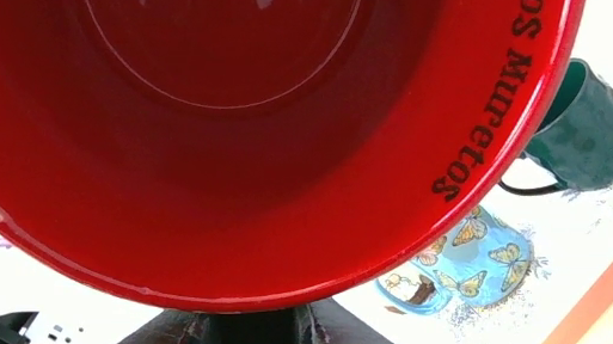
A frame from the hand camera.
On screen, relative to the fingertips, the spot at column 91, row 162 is higher.
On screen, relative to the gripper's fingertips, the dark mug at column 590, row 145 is higher.
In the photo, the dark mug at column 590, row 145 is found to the right of the gripper.
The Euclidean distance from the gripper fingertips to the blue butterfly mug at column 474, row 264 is 360 mm.
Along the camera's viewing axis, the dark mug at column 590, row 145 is 421 mm out.
